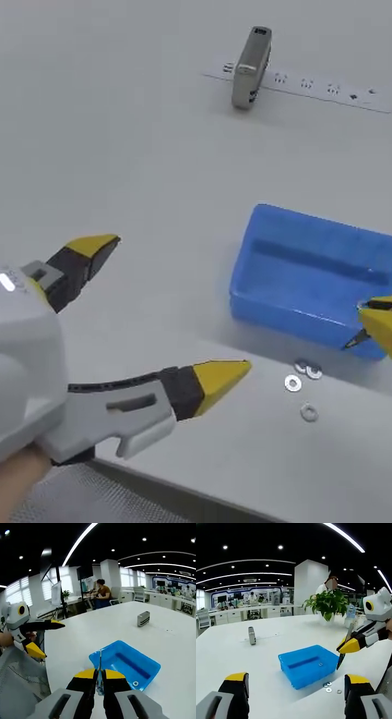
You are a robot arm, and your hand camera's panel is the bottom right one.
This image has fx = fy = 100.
Please tell me the depth of the potted plant at (x=326, y=603) as seen from the camera. Answer in a sentence.

It's about 2.2 feet away.

Is the spot at pixel (x=280, y=575) nearer the camera than the spot at pixel (x=276, y=604), or is it the reverse? Answer in a sentence.

I'd say the spot at pixel (x=276, y=604).

9 feet: is the spot at pixel (x=225, y=595) farther than that from the camera?

yes

Between the spot at pixel (x=259, y=582) and the potted plant at (x=326, y=603), how far is it? Tell me briefly.

Around 17.6 feet, point to point.

depth check: the spot at pixel (x=296, y=693) vs the spot at pixel (x=237, y=615), which is farther
Answer in a sentence.

The spot at pixel (x=237, y=615) is further.

i need the depth for the spot at pixel (x=259, y=582)
Tell me briefly.

Roughly 16.6 feet from the viewpoint.

